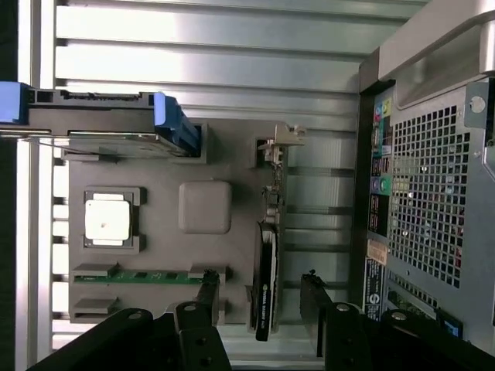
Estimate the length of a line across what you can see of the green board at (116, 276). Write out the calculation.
Actual size: about 10.5 cm
Endpoints: (75, 276), (188, 277)
Apparent size = sqrt((188 - 75)^2 + (277 - 276)^2) = 113 px
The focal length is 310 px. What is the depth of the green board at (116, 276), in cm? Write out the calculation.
Distance from the camera = focal length * actual size / apparent size = 310 * 10.5 / 113 = 28.8 cm
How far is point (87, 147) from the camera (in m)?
0.21
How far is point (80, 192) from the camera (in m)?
0.30
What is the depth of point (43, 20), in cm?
30.2
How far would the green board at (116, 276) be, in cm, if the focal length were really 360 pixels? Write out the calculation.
Distance from the camera = focal length * actual size / apparent size = 360 * 10.5 / 113 = 33.5 cm
